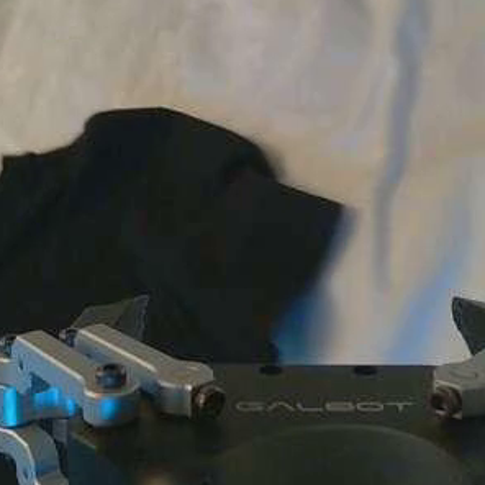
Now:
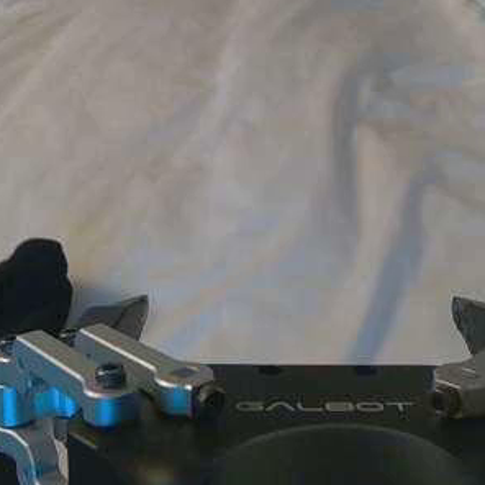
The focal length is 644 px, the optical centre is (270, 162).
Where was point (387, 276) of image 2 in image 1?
[404, 50]
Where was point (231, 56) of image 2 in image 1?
out of view
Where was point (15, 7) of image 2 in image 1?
out of view
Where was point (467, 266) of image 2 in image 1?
[473, 20]
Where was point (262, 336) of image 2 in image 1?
[311, 130]
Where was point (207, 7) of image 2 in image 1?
out of view
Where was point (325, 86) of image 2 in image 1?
out of view
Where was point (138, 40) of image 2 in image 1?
out of view
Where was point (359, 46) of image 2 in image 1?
out of view
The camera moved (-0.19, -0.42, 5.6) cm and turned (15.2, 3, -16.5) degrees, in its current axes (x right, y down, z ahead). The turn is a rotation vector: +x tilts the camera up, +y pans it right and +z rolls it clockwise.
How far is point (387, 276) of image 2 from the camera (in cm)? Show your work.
Same point in image 1: (404, 50)
Lens distortion: small
Corrected for the turn = (404, 50) rotated by (-15.2, -3, 16.5) degrees = (371, 257)
Shift in y = 257 - 276 = -19 px
Pixels from centre = 257 - 162 = 95 px
Depth = (focal length × move down - pixels from centre × move ahead) / shift = (644 × (-0.42) - 95 × 5.6) / (-19) = (-270.48 - 532) / (-19) = -802.48 / (-19) = 42.2 cm
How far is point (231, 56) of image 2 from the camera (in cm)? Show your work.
Same point in image 1: out of view, so can't triangulate
Estimated depth ≈ 75.7 cm
